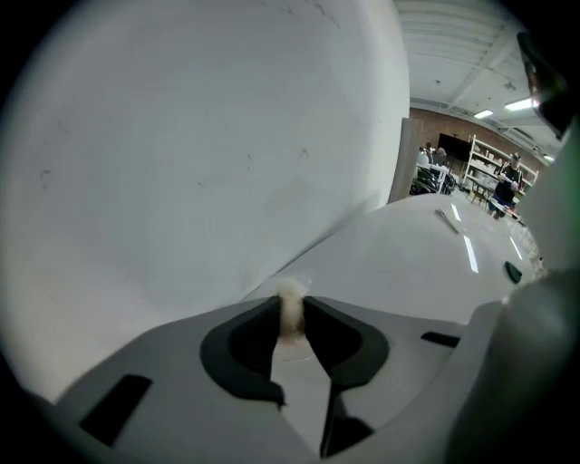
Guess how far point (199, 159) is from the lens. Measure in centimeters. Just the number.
6
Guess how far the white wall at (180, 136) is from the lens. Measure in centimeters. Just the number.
5
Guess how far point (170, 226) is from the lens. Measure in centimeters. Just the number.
6
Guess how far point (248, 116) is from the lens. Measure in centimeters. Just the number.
7
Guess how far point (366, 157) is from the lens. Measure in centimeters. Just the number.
25
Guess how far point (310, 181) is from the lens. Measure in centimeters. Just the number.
14
